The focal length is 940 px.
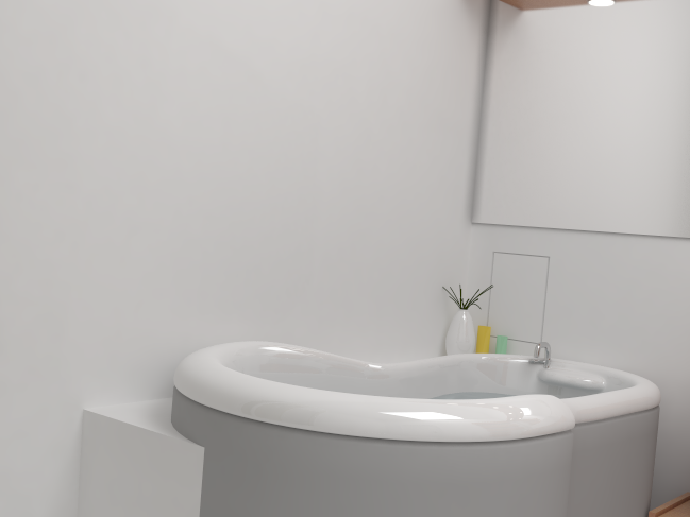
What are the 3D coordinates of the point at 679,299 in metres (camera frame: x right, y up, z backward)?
(1.14, -0.14, -3.29)

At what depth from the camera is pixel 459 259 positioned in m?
3.75

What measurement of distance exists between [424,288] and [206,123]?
1265 millimetres

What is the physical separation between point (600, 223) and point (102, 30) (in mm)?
1952

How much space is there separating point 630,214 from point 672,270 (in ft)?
0.79

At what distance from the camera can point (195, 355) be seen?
7.79 ft

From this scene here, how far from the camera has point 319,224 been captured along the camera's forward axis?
3048 mm

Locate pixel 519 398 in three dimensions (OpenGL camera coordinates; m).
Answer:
(0.39, -0.31, -2.12)

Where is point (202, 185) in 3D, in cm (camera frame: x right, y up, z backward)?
(-40, 21, -263)

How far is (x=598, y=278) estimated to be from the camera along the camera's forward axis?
3475 mm

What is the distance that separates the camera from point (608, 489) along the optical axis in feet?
9.11

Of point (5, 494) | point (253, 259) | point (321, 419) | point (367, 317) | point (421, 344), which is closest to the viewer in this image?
point (321, 419)

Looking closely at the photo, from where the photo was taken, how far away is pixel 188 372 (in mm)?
2219

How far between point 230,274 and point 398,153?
2.97 feet

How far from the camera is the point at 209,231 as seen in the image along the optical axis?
2666 mm

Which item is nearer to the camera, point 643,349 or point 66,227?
point 66,227

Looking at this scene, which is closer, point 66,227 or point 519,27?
point 66,227

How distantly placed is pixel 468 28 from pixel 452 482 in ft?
7.12

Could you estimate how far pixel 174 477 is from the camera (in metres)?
2.15

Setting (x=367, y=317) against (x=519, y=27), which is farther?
(x=519, y=27)

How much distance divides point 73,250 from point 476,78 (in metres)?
1.97

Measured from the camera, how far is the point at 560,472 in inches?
86.3

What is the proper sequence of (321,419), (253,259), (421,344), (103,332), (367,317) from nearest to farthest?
1. (321,419)
2. (103,332)
3. (253,259)
4. (367,317)
5. (421,344)
